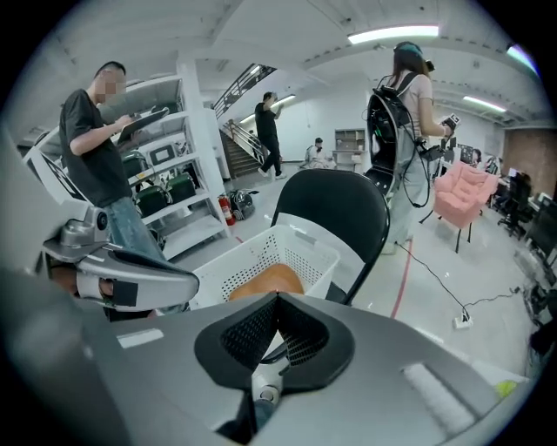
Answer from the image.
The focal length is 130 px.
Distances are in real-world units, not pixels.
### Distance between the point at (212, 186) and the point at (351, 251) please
1.797 m.

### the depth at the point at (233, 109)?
4.190 m.

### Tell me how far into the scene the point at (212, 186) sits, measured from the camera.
1.629 m.

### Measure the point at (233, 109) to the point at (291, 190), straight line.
6.294 m.

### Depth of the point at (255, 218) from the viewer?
1.913 m.

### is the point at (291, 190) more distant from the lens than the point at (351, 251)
Yes.

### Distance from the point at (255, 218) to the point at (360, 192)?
1.706 m.

